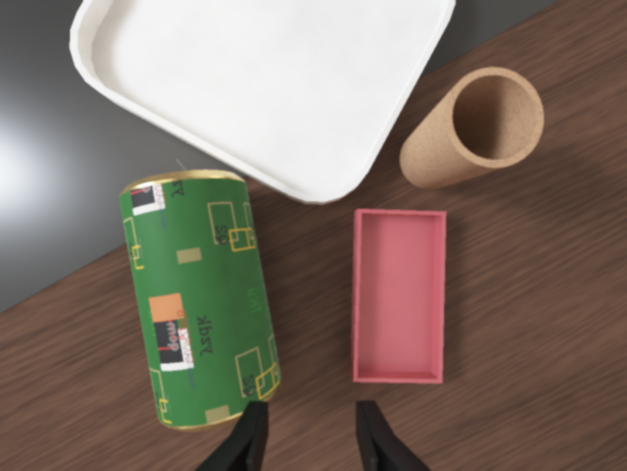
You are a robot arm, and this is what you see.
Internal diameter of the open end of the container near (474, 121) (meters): 0.038
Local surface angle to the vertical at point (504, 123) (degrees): 1
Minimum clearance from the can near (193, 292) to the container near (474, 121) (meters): 0.099
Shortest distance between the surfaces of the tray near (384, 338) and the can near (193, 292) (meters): 0.047
